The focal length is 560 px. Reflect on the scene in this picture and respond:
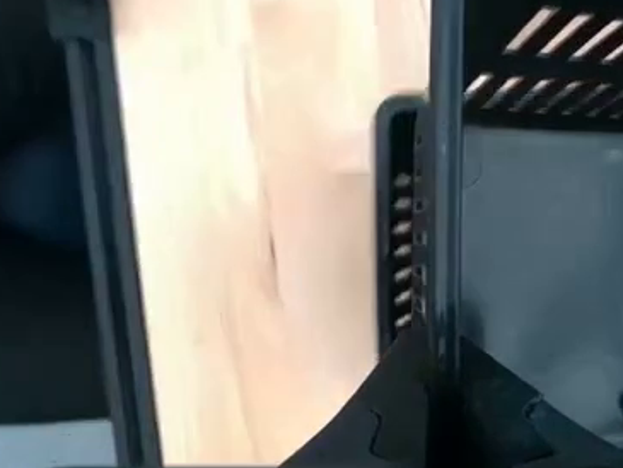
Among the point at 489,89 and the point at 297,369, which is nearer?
the point at 489,89

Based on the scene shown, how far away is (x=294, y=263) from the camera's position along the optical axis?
215 millimetres

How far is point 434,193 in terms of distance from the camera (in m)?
0.093

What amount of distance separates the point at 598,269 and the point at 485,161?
5.2 cm

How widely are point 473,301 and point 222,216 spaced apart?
10.4 centimetres

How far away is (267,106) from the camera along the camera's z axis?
21.4 cm

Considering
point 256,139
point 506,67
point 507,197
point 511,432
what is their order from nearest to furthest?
point 511,432, point 506,67, point 507,197, point 256,139

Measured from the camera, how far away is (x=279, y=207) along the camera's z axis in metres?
0.215

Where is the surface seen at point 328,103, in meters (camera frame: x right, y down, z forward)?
(0.007, -0.048, 0.208)

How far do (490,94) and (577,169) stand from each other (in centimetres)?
4.3

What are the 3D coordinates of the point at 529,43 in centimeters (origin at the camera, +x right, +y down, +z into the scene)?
(5.0, -4.4, 12.2)

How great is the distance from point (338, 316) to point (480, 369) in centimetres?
13.1

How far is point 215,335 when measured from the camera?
224 mm

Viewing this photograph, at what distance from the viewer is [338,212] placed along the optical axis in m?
0.209

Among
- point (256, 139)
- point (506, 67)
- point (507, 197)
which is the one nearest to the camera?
point (506, 67)

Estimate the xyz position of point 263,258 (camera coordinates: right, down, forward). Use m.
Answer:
(-0.018, 0.010, 0.218)

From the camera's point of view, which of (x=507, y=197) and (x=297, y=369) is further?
(x=297, y=369)

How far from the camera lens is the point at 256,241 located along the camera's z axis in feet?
0.715

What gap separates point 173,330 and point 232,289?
0.101 ft

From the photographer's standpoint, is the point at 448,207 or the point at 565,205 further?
the point at 565,205

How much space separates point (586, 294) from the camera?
0.553 feet

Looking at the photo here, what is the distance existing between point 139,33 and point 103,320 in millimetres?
115

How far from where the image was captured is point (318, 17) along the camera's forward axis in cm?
20.8
